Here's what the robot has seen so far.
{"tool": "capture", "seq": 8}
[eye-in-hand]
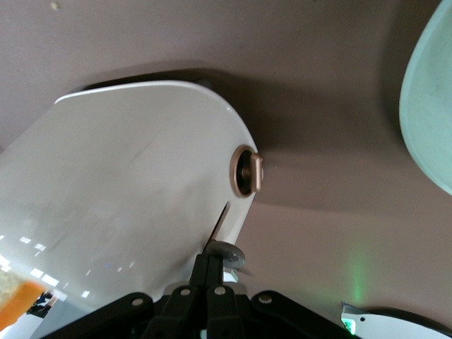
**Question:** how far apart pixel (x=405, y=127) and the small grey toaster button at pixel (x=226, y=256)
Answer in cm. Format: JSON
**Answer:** {"answer_cm": 12.4}

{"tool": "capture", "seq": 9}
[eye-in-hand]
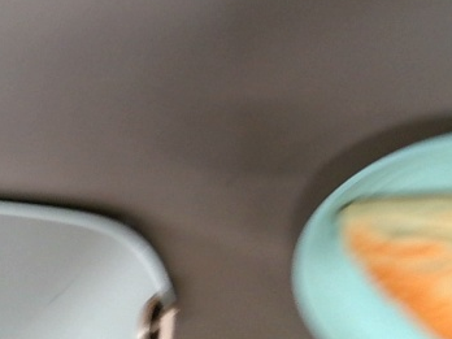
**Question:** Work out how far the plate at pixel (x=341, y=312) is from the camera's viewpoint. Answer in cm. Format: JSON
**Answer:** {"answer_cm": 32.1}

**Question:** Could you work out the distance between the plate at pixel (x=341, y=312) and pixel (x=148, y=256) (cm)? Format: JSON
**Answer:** {"answer_cm": 13.2}

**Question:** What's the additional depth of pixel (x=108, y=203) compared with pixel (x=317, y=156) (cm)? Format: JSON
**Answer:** {"answer_cm": 6.8}

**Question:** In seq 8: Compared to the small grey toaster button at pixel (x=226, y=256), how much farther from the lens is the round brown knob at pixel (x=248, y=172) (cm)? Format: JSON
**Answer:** {"answer_cm": 4.6}

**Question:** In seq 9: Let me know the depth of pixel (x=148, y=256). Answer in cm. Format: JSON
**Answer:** {"answer_cm": 34.2}

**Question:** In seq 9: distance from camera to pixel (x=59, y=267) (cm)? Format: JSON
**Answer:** {"answer_cm": 30.3}

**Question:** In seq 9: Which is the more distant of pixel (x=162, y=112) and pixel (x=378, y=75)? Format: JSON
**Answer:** {"answer": "pixel (x=162, y=112)"}

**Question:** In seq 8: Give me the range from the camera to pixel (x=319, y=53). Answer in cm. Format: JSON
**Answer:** {"answer_cm": 16.0}

